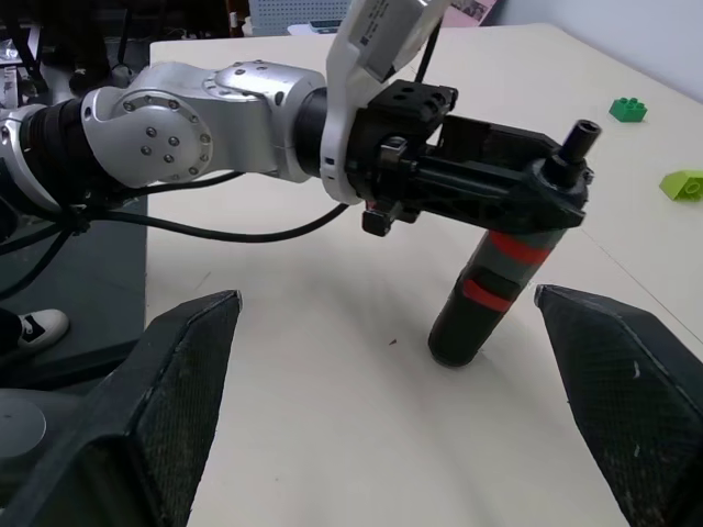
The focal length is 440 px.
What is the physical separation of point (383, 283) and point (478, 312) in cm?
10.2

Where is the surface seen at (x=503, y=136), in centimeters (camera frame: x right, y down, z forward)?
(7.4, -6.3, 20.3)

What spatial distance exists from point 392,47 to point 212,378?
140 mm

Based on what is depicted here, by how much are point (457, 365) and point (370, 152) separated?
0.156 m

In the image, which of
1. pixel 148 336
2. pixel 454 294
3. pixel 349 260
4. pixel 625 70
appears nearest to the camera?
pixel 148 336

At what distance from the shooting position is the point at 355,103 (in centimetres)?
18.1

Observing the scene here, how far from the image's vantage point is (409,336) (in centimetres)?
29.8

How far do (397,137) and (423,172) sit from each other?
2.0cm

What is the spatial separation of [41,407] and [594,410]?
0.438 metres

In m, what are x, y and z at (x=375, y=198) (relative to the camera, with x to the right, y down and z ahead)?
(0.013, -0.033, 0.200)

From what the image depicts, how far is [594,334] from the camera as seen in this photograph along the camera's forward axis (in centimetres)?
7.9

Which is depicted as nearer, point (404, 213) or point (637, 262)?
point (404, 213)

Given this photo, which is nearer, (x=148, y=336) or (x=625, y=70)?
(x=148, y=336)

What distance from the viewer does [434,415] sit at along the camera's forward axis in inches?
10.16

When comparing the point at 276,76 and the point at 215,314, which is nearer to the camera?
the point at 215,314

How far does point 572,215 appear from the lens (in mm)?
167

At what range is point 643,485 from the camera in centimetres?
6.6

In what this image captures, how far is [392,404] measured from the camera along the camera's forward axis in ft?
0.858

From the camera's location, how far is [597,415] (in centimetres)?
7.8

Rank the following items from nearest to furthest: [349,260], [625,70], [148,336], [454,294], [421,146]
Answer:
[148,336]
[421,146]
[454,294]
[349,260]
[625,70]

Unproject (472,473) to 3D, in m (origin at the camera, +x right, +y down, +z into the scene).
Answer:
(0.069, 0.113, 0.235)

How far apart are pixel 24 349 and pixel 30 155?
987 mm

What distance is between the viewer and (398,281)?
331 mm
